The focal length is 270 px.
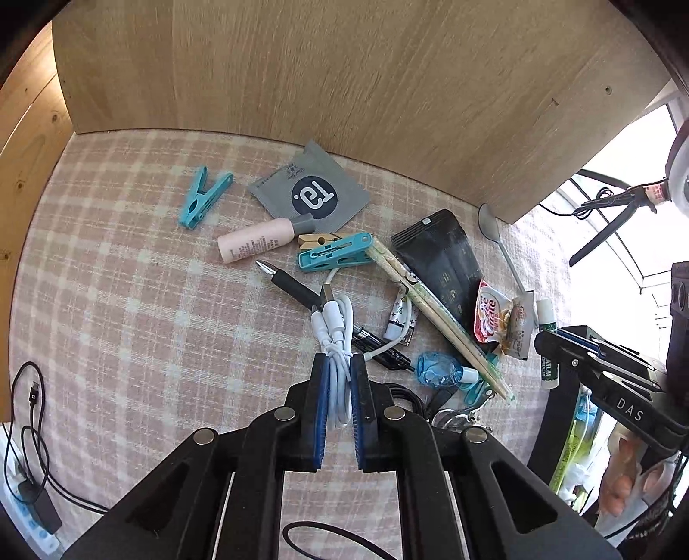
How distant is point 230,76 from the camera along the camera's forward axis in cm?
13.9

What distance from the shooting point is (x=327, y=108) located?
0.176 m

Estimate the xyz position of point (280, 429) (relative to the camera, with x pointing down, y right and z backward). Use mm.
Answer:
(41, -19, -69)

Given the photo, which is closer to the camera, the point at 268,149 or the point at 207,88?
the point at 207,88

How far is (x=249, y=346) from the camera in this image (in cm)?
19.0

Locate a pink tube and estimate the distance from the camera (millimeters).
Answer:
(258, 243), 194 millimeters

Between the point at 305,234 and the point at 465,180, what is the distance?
170mm

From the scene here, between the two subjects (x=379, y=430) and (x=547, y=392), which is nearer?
(x=379, y=430)

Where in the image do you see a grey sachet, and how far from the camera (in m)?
(312, 194), 0.219 m

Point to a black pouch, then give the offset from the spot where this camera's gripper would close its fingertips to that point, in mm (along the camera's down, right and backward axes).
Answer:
(447, 262), offset (-59, 94, -94)

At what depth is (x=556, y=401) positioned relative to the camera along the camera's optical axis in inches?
9.11

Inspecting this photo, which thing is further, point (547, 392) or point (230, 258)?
point (547, 392)

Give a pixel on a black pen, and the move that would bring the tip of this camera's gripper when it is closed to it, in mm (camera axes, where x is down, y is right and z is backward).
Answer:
[296, 289], offset (-35, -33, -61)

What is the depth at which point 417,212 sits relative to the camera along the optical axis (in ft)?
0.809

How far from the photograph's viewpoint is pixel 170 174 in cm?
19.1

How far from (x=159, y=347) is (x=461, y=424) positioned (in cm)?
26.5

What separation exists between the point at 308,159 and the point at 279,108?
0.193 ft

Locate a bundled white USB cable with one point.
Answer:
(336, 332)

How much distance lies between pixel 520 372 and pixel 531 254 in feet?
0.492

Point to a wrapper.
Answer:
[439, 314]

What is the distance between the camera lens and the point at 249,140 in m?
0.216

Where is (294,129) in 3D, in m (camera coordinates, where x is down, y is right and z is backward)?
(-0.143, -0.043, -0.202)

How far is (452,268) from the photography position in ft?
0.738
